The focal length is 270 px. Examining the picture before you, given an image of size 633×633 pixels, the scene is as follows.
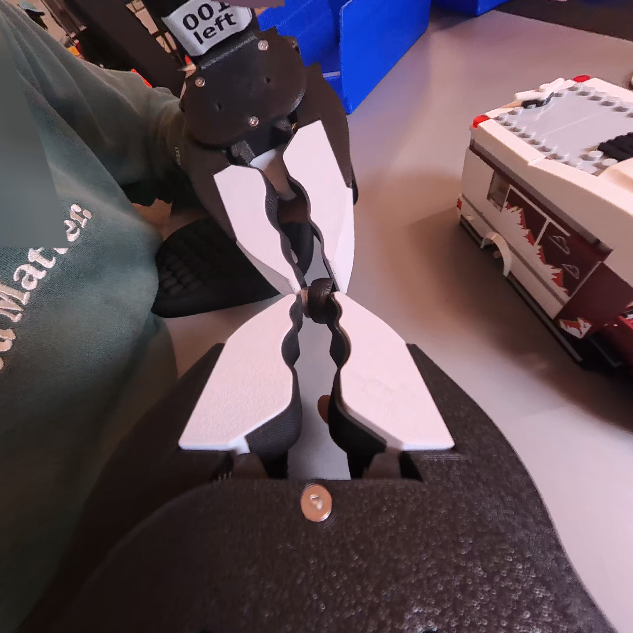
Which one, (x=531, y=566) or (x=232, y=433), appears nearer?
(x=531, y=566)

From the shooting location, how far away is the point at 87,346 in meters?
0.18

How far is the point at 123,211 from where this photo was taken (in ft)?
0.82

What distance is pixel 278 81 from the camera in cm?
14.4

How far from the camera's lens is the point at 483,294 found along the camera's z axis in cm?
18.2

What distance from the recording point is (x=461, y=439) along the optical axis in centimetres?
6.4

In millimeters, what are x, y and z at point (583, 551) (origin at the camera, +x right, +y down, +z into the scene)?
(111, 98, 110)

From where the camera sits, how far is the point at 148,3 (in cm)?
11.2

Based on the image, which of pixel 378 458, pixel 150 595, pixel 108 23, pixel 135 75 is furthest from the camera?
pixel 108 23

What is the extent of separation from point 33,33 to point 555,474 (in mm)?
471

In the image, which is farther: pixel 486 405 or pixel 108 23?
pixel 108 23

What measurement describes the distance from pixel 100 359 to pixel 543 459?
0.27 metres

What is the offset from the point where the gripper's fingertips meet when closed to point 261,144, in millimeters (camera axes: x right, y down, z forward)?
(-32, -93, 13)

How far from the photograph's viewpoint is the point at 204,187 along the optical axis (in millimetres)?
153

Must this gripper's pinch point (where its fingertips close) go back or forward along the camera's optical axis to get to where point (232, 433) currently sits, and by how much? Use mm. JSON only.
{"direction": "back", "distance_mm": 79}

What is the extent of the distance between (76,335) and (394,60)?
0.55 metres

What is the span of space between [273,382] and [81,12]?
1113 millimetres

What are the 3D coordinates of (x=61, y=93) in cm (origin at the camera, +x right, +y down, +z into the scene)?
(-22.6, -19.8, 23.5)

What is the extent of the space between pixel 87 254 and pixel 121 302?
1.60 inches

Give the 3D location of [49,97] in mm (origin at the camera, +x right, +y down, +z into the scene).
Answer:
(-232, -190, 231)

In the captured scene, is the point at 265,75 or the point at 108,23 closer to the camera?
the point at 265,75

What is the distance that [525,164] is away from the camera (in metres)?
0.13

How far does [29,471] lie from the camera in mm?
134

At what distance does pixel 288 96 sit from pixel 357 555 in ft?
0.61

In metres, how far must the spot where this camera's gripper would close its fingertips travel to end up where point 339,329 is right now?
0.04

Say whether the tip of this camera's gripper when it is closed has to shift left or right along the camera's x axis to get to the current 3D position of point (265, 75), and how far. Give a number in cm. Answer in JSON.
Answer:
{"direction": "left", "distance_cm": 2.7}

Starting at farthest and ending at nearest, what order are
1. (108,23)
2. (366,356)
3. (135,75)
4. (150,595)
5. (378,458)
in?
(108,23), (135,75), (366,356), (378,458), (150,595)
